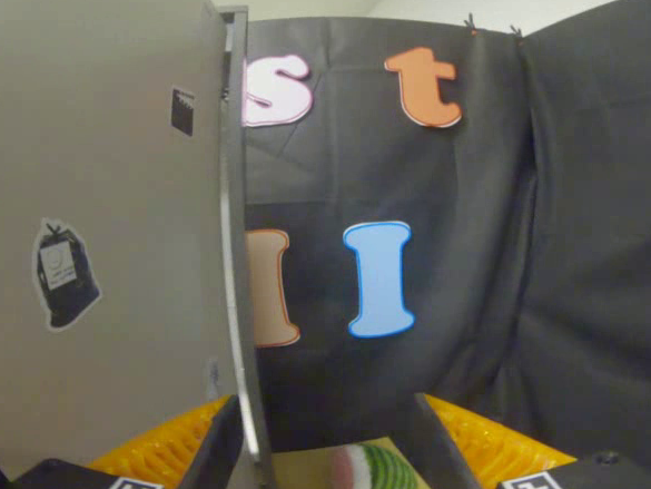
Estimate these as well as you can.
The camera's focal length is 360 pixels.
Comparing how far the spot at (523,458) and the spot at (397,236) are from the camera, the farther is the spot at (397,236).
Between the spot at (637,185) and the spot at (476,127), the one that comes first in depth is the spot at (637,185).
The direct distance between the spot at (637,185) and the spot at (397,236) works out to 20 inches.
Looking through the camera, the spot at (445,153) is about 29 inches away.
